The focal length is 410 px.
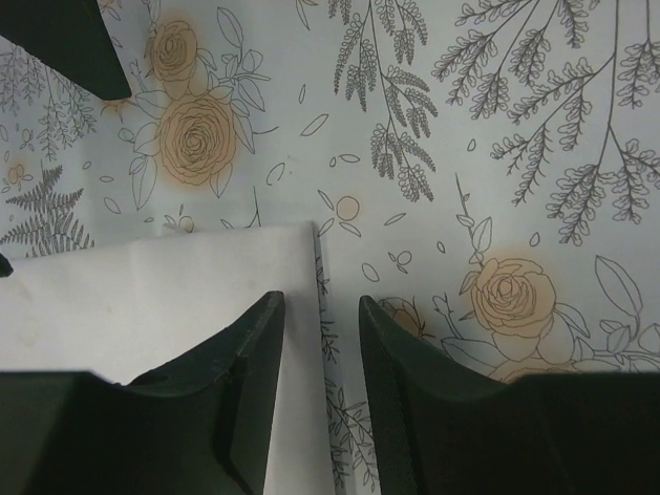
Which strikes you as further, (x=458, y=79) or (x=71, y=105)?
(x=71, y=105)

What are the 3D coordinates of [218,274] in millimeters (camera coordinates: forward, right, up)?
(165, -45, -11)

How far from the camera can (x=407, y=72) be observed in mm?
146

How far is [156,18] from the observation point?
18.4 cm

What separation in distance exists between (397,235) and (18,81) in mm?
222

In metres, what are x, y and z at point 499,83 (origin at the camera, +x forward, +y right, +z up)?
(0.136, 0.056, 0.054)

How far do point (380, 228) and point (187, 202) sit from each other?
8.8cm

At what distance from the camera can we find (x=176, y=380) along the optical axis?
71 mm

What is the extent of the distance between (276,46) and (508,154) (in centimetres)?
9.8

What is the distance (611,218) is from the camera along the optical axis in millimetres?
127

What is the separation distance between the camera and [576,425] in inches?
1.22

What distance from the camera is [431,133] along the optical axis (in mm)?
144

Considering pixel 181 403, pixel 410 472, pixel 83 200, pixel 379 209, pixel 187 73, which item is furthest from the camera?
pixel 83 200

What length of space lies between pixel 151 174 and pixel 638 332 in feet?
0.646

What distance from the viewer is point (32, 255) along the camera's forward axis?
220 mm

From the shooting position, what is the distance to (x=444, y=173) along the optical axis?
0.144 meters

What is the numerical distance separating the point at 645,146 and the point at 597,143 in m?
0.012

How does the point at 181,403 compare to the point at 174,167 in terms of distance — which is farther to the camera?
the point at 174,167

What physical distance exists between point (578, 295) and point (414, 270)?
52mm

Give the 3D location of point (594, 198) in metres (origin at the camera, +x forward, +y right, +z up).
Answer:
(0.128, 0.082, 0.015)

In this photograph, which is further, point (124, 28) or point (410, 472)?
point (124, 28)

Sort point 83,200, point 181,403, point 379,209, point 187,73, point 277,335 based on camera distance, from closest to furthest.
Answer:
point 181,403, point 277,335, point 379,209, point 187,73, point 83,200

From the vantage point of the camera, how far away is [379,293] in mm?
153
